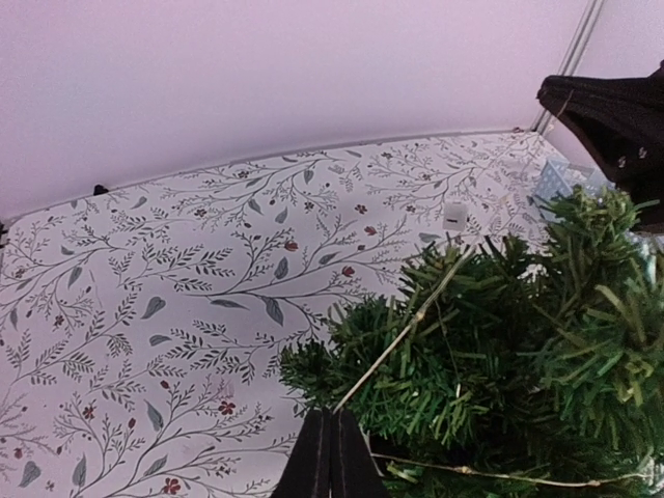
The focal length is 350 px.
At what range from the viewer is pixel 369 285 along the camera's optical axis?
0.399 meters

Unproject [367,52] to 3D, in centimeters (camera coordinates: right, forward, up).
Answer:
(5.9, 47.9, 29.0)

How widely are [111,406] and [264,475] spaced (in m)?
0.156

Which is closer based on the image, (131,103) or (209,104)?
(131,103)

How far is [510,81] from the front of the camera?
25.35 inches

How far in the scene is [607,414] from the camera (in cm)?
8.6

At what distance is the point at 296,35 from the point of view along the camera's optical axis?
41.7cm

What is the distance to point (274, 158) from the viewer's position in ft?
1.714

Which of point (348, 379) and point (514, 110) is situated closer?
point (348, 379)

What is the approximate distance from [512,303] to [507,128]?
0.786 meters

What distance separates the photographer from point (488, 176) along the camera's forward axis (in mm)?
582

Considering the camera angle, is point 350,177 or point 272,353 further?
point 350,177

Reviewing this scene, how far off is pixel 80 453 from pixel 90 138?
1.257 feet

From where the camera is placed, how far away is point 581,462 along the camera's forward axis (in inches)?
3.73

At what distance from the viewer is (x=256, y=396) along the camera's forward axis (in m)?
0.301

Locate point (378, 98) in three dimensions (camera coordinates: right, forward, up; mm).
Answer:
(83, 557, 246)

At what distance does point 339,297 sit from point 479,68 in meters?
0.527
